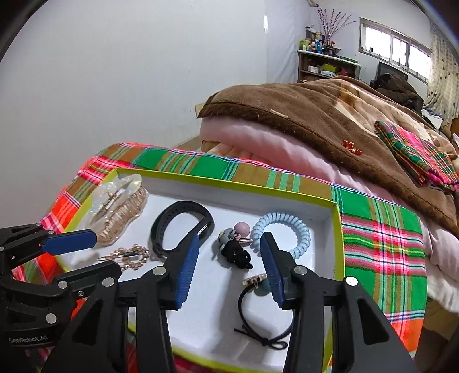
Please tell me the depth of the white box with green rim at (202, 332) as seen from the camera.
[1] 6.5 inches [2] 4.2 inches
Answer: [2]
